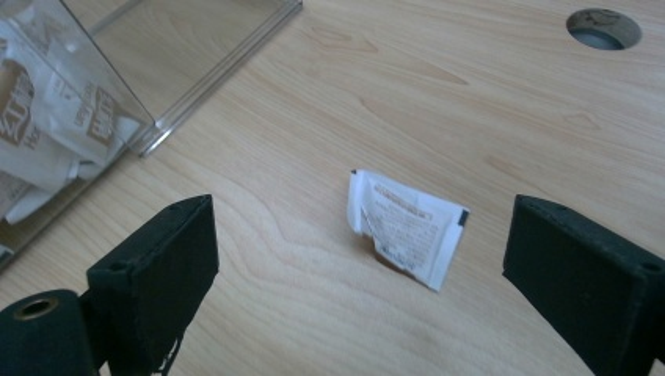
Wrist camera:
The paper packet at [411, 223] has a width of 58 mm.
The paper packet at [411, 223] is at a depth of 181 mm.
